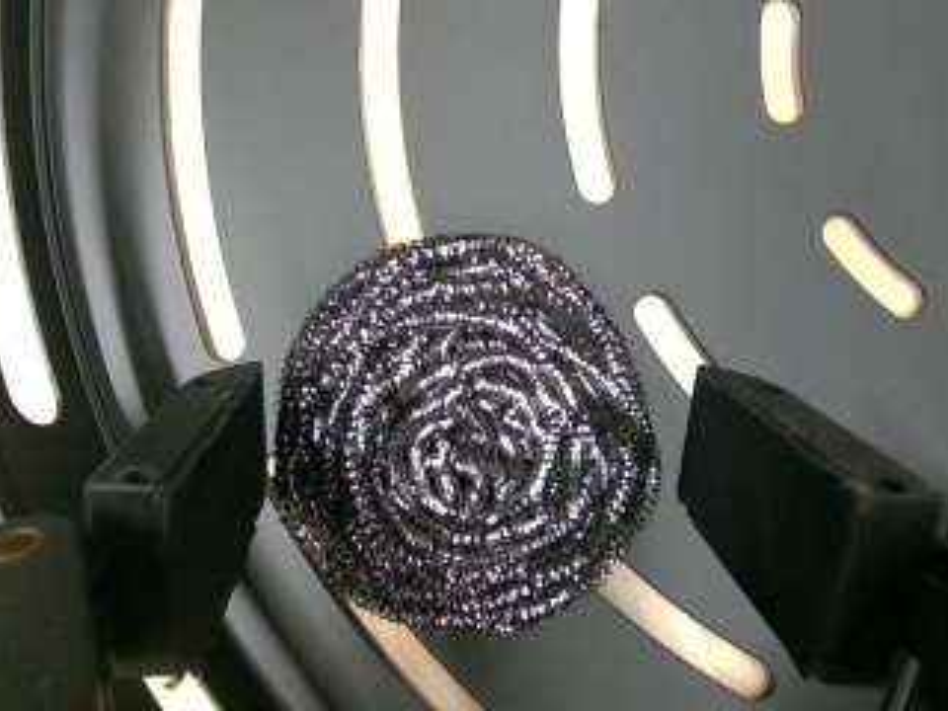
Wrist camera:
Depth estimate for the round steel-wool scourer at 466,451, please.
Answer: 0.093 meters
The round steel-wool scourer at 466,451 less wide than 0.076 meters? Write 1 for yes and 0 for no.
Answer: 1
